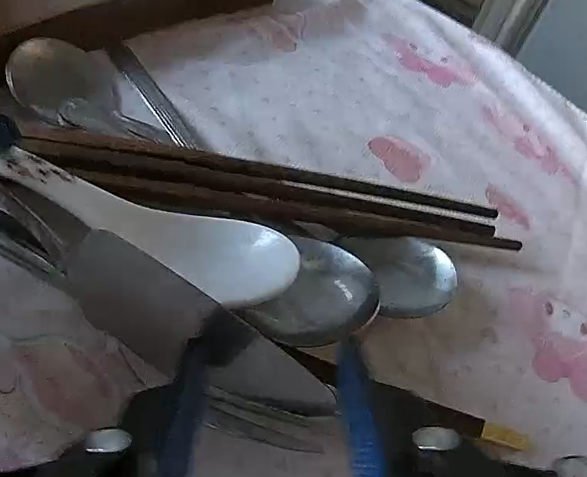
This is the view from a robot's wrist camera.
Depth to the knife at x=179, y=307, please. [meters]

The depth is 0.121 m.

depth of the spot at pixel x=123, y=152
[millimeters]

176 mm or so.

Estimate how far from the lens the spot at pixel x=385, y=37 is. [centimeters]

Somewhere near 30.5 cm.

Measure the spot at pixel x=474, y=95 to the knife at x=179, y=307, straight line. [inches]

~9.8 in

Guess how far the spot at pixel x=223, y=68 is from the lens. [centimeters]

Looks like 23.6 cm.

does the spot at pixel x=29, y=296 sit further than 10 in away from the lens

no

